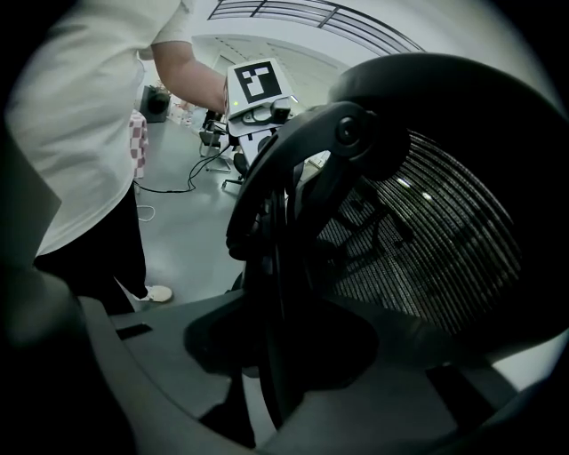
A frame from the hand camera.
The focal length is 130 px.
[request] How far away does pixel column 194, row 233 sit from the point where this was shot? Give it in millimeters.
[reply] 1109 mm.
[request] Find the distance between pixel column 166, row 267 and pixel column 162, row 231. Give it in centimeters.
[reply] 35.2 cm.
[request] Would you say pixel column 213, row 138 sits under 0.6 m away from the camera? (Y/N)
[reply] N.
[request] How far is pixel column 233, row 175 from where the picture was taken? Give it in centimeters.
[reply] 210.2 cm.
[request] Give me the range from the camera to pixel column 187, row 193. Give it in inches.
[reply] 52.9 in.
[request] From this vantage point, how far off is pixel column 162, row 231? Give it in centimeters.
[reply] 93.2 cm.
